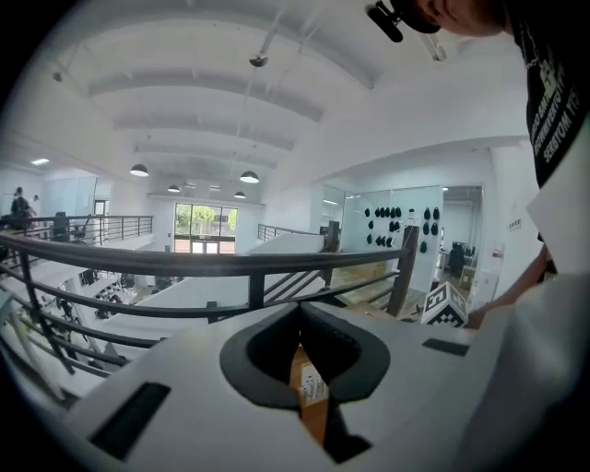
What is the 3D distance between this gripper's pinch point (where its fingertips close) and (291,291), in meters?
2.446

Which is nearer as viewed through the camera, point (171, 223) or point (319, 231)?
point (319, 231)

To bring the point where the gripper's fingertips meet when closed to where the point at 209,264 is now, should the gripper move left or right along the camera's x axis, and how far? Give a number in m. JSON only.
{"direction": "left", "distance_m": 0.309}

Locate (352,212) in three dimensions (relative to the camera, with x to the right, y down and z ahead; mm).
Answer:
(1863, -732, 4397)

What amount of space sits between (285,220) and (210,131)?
364.7 centimetres

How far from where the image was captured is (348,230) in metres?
4.385

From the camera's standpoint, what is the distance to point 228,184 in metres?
5.622

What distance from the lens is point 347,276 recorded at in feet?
11.380

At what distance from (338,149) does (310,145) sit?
46.90 inches

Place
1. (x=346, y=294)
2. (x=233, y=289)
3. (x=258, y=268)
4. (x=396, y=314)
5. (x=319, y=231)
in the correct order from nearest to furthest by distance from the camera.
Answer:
(x=258, y=268), (x=396, y=314), (x=233, y=289), (x=346, y=294), (x=319, y=231)

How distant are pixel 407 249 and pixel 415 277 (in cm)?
227.3

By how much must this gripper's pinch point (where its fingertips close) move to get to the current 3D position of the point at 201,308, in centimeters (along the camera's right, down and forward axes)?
(-39.2, 24.6, 35.3)

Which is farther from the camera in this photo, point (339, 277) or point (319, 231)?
point (319, 231)

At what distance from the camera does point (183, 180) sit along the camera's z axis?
4874 millimetres

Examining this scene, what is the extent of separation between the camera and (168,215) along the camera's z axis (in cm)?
514.3

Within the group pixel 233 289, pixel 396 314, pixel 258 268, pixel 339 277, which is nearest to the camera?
pixel 258 268

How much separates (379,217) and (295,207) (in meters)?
2.504

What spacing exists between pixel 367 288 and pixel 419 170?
2.958 m

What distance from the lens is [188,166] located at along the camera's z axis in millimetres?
4657

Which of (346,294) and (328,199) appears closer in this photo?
(346,294)

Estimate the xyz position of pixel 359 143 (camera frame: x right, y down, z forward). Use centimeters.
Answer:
(104.7, -150.3, 193.8)

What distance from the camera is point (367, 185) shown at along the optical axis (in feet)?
12.508

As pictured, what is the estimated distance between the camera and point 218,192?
5.501 meters

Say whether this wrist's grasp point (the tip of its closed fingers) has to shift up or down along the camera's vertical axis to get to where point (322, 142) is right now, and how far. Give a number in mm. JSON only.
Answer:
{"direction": "up", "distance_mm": 2152}

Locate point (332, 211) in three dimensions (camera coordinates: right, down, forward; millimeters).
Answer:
(1163, -744, 4385)

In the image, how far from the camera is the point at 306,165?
11.135 ft

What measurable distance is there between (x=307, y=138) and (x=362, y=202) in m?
2.522
